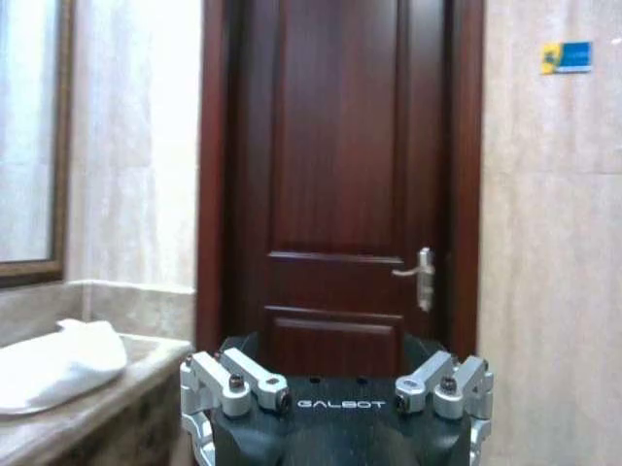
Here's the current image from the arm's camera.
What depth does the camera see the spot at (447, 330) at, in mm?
Estimated at 862 mm.
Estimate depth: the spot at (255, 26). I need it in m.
It's roughly 1.011 m from the lens.
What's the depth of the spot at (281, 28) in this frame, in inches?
I'd estimate 39.5 in.
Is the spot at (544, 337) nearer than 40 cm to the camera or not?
No
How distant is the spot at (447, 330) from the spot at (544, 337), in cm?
My estimate is 23.6 cm.
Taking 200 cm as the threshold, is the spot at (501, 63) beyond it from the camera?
No
